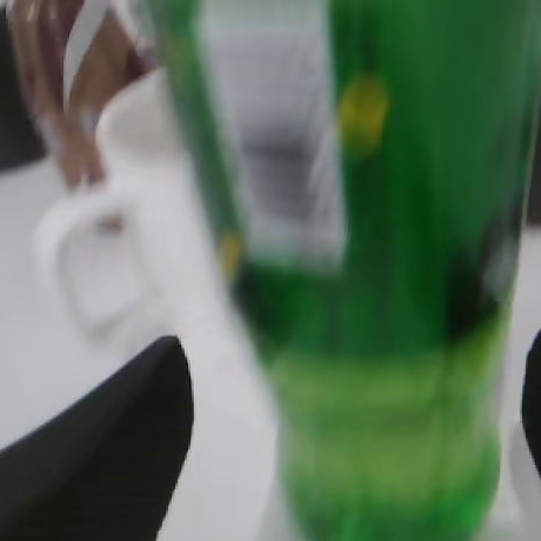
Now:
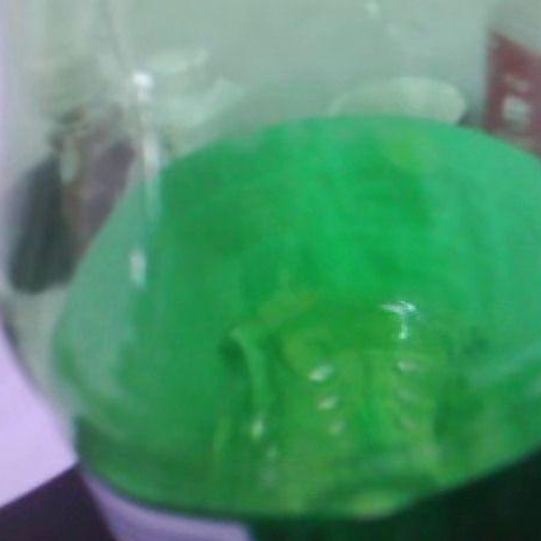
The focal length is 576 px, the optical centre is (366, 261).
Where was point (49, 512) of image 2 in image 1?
on the gripper
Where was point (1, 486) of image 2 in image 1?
out of view
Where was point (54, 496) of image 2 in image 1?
on the gripper
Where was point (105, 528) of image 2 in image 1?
on the gripper
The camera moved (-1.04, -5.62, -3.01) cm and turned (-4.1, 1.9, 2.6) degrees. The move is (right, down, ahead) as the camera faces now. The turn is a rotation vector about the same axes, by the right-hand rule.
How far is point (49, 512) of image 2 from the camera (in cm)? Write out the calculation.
Match in image 1: it moves with the camera, so can't triangulate
Estimated depth ≈ 6.5 cm
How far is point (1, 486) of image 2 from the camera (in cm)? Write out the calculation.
Match in image 1: out of view, so can't triangulate
Estimated depth ≈ 21.2 cm
